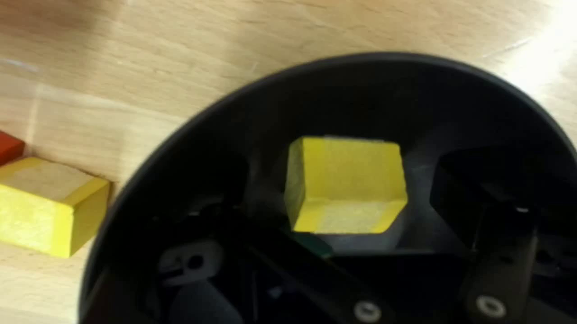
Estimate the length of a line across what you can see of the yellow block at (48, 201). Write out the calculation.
Actual size ≈ 4.1 cm
Edges: (35, 250), (59, 165)
Apparent size = √((59 - 35)² + (250 - 165)²) = 88 px
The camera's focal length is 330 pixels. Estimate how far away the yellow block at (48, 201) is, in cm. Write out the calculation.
Distance = focal length × actual size / apparent size = 330 × 4.1 / 88 = 15.4 cm
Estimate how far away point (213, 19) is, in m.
0.133
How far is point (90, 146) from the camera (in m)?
0.164
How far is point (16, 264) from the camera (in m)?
0.204
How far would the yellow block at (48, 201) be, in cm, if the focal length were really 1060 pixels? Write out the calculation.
Distance = focal length × actual size / apparent size = 1060 × 4.1 / 88 = 49.4 cm
